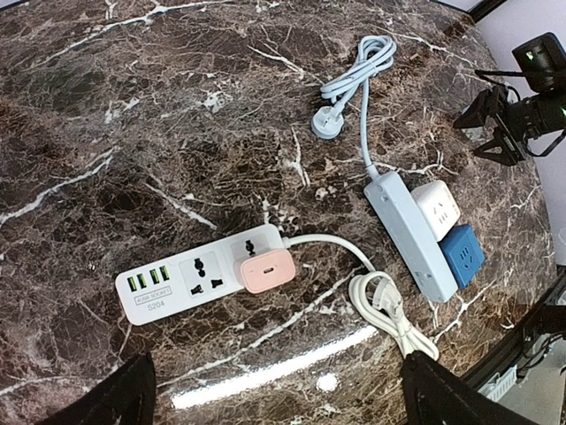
(1) Measured side to side, is the plug near <327, 123> larger than 50 millimetres? (Y/N)
Solution: N.
(2) Depth estimate for the small white charger near <437, 204>, please.
Solution: Approximately 320 millimetres.
(3) For this image, determine the depth of the plug near <327, 123>.
Solution: Approximately 335 millimetres.
